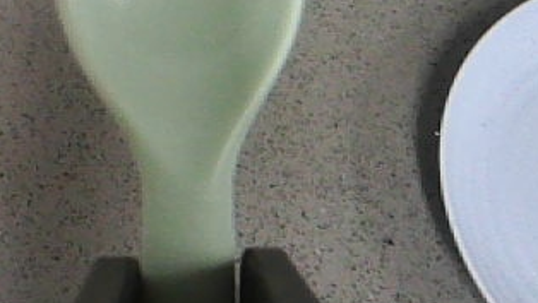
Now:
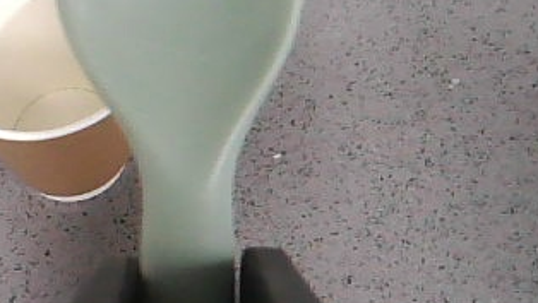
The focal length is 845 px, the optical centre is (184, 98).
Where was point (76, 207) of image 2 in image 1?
out of view
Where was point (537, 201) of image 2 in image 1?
[359, 113]
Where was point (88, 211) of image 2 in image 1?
out of view
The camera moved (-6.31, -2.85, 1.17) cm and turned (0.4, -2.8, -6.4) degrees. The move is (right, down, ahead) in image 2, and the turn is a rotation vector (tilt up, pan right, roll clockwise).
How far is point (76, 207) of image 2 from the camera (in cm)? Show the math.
Same point in image 1: out of view, so can't triangulate
Depth by eye ≈ 40.7 cm
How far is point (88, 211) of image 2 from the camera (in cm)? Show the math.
Same point in image 1: out of view, so can't triangulate
Depth by eye ≈ 40.7 cm
